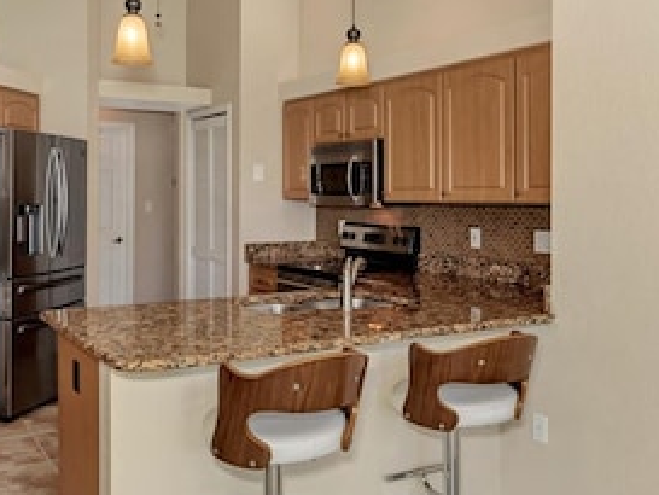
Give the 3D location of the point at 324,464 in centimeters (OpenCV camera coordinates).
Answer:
(-3, 81, 286)

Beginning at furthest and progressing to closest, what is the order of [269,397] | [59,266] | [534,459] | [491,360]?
1. [59,266]
2. [534,459]
3. [491,360]
4. [269,397]

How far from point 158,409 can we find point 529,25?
8.25 ft

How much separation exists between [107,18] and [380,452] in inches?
163

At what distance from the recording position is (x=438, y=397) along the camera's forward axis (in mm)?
2584

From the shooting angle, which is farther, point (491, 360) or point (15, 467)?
point (15, 467)

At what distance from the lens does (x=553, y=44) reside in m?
3.06

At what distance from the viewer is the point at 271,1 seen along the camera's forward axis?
209 inches

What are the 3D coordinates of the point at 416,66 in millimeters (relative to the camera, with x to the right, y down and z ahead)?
(479, -1044, 4270)

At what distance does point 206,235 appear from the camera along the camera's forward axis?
594 cm

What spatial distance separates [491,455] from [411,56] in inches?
87.4

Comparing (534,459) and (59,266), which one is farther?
(59,266)

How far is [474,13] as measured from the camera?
4.37 metres

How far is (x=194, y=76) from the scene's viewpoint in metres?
5.94

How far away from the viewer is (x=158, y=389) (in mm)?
2387

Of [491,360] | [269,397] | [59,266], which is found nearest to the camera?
[269,397]

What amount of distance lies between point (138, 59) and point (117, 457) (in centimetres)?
176

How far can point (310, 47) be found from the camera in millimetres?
5422

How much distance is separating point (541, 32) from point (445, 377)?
187 centimetres

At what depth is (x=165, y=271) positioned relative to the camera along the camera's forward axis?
6.74 m

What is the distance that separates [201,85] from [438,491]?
3833mm

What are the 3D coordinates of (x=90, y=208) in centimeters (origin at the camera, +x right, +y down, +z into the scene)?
(-171, -28, 507)
